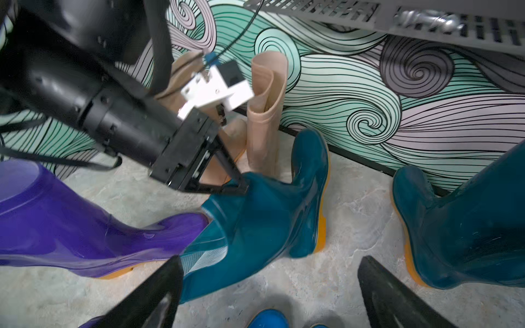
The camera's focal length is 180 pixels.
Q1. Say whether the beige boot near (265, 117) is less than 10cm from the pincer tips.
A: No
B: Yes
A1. A

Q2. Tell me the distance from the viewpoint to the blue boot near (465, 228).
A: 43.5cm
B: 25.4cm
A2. B

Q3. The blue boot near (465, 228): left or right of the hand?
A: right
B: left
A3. A

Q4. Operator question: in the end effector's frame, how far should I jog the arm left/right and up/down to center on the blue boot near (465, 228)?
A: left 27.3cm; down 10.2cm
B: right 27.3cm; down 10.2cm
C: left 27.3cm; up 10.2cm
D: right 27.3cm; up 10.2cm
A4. B

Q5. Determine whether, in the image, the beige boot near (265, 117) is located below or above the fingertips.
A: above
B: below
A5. A

